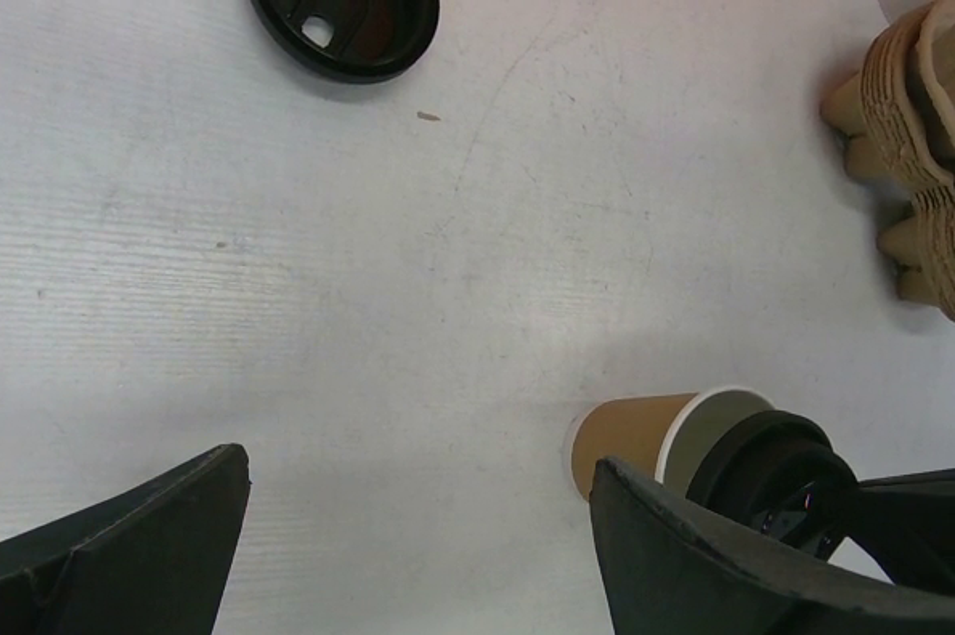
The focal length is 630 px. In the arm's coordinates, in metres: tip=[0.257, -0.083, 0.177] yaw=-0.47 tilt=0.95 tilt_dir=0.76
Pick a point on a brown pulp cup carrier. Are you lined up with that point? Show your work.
Brown pulp cup carrier: at (912, 145)
Spot straight below the gripper: (289, 423)
Offset right in the picture ≈ 0.363 m
Offset up in the picture ≈ 0.166 m
Picture right, in the arm's axes = (cos(yaw), sin(yaw)) = (cos(-0.47), sin(-0.47)) = (0.892, -0.453)
Picture up, in the arm's axes = (-sin(yaw), cos(yaw)) = (0.453, 0.892)
Move = offset right × picture right + offset up × picture up = 0.363 × (0.892, -0.453) + 0.166 × (0.453, 0.892) = (0.399, -0.016) m
Target = tip + move = (0.257, -0.083) + (0.399, -0.016) = (0.656, -0.099) m
Distance to move = √(0.399² + (-0.016)²) = 0.399 m
Lined up (within 0.02 m)? 0.399 ≥ 0.02, so no
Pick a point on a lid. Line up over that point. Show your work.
Lid: at (763, 475)
Spot straight below the gripper: (289, 423)
Offset right in the picture ≈ 0.164 m
Offset up in the picture ≈ -0.016 m
Picture right, in the arm's axes = (cos(yaw), sin(yaw)) = (cos(-0.47), sin(-0.47)) = (0.892, -0.453)
Picture up, in the arm's axes = (-sin(yaw), cos(yaw)) = (0.453, 0.892)
Move = offset right × picture right + offset up × picture up = 0.164 × (0.892, -0.453) + (-0.016) × (0.453, 0.892) = (0.139, -0.089) m
Target = tip + move = (0.257, -0.083) + (0.139, -0.089) = (0.396, -0.172) m
Distance to move = √(0.139² + (-0.089)²) = 0.165 m
Lined up to begin with (within 0.02 m)? 0.165 ≥ 0.02, so no
